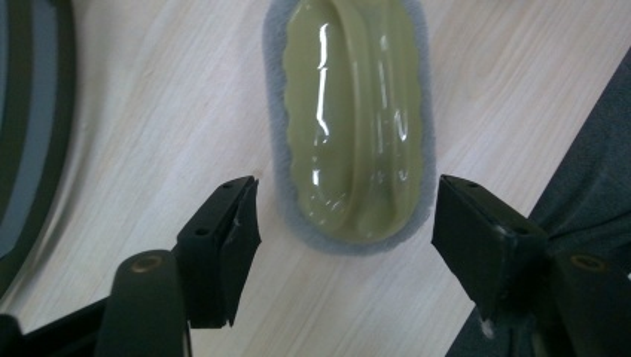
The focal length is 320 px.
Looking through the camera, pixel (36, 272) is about 6.2 in away.
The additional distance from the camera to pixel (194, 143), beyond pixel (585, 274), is 4.0 in.
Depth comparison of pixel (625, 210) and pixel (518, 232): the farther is pixel (625, 210).
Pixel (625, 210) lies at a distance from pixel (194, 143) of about 13.7 in.
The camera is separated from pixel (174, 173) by 6.4 in.
